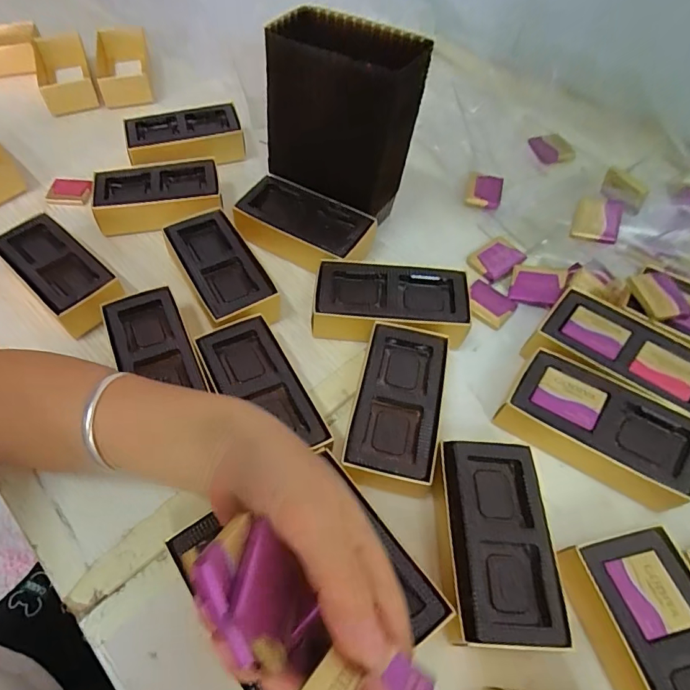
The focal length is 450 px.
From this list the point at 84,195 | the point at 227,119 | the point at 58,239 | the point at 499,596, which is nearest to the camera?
the point at 499,596

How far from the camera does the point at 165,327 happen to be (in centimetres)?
33.0

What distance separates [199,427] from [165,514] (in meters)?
0.107

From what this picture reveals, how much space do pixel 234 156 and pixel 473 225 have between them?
0.806 ft

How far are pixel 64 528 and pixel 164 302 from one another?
0.580 ft

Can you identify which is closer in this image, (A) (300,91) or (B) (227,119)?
(A) (300,91)

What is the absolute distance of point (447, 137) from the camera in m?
0.497

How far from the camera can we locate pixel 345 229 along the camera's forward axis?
1.304 ft

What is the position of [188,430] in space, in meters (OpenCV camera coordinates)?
(-0.077, 0.042, 0.207)

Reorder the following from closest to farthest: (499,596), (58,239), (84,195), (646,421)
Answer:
(499,596)
(646,421)
(58,239)
(84,195)

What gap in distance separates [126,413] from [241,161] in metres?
0.343

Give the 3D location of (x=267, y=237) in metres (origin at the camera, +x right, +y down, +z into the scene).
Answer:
(-0.072, -0.091, 0.405)

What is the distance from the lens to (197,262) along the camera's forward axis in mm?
364

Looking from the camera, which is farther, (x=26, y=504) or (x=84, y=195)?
(x=84, y=195)

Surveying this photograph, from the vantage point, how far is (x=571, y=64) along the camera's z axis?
0.541 m

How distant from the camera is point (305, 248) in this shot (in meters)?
0.392

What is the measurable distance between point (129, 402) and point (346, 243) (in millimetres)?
228

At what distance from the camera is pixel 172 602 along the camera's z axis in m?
0.241

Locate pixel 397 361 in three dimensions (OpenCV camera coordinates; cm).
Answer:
(3.4, 1.4, 33.1)

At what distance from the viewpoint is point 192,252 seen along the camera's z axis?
0.373 metres

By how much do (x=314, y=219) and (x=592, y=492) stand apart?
29.5cm

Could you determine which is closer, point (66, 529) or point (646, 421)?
point (66, 529)

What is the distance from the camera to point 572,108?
54.1 cm
